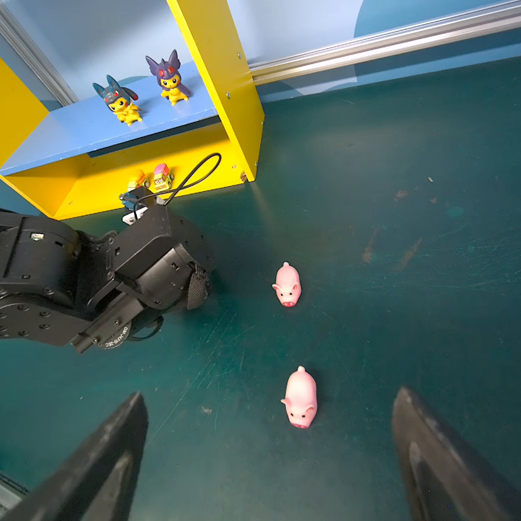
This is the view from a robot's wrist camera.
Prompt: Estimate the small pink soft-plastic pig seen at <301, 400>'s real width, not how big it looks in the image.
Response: 3.1 centimetres

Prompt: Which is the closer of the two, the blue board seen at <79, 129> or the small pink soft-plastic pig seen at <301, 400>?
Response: the small pink soft-plastic pig

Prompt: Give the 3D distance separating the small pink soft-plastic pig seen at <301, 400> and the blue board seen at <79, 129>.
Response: 60.7 centimetres

